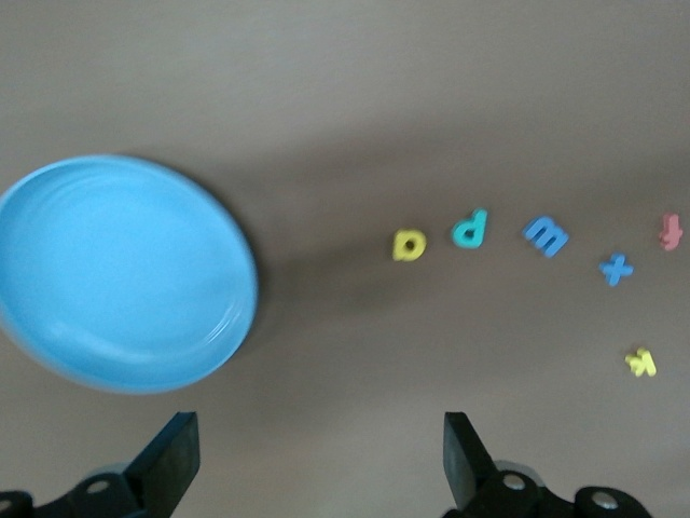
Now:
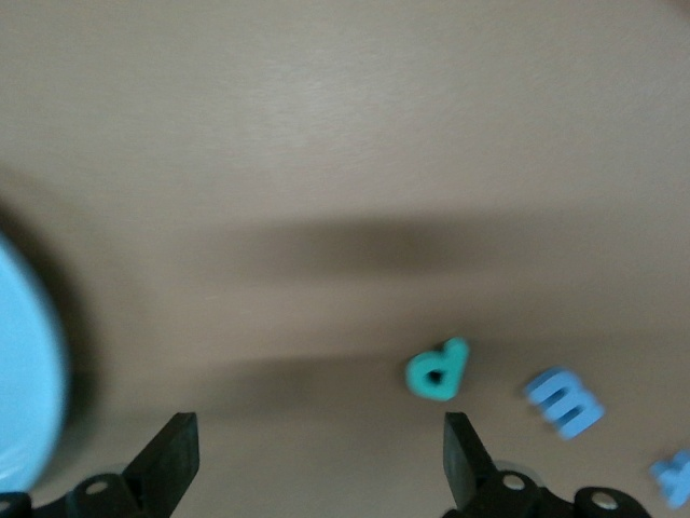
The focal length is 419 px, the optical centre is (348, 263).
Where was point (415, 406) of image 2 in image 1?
[458, 254]
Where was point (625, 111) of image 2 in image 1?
[565, 48]
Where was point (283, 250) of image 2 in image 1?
[368, 171]
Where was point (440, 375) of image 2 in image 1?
[472, 231]
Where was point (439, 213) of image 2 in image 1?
[460, 131]
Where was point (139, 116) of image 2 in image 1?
[268, 99]
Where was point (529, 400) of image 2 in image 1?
[526, 238]
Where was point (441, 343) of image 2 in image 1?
[470, 212]
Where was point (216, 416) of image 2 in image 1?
[338, 283]
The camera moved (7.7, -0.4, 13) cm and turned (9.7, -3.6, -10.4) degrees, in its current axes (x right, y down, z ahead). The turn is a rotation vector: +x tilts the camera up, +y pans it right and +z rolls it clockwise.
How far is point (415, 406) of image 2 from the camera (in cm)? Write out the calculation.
In image 1: (458, 254)
Lens distortion: small
With the camera's turn undone = (458, 254) rotated by (-9.7, 3.6, 10.4) degrees = (482, 349)
Parallax in x = 482 − 415 = 67 px
Pixels from centre = 482 − 348 = 134 px
Depth = (focal length × move right − pixels from centre × move ahead) ÷ parallax = (419 × 7.7 − 134 × 13) ÷ 67 = (3226.3 − 1742) ÷ 67 = 1484.3 ÷ 67 = 22.2 cm
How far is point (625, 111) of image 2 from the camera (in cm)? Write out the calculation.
In image 1: (565, 48)
Lens distortion: small
With the camera's turn undone = (565, 48) rotated by (-9.7, 3.6, 10.4) degrees = (613, 167)
Parallax in y = 167 − 111 = 56 px
Pixels from centre = 167 − 263 = -96 px
Depth = (focal length × move down − pixels from centre × move ahead) ÷ parallax = (419 × (-0.4) − (-96) × 13) ÷ 56 = (-167.6 − (-1248)) ÷ 56 = 1080.4 ÷ 56 = 19.3 cm
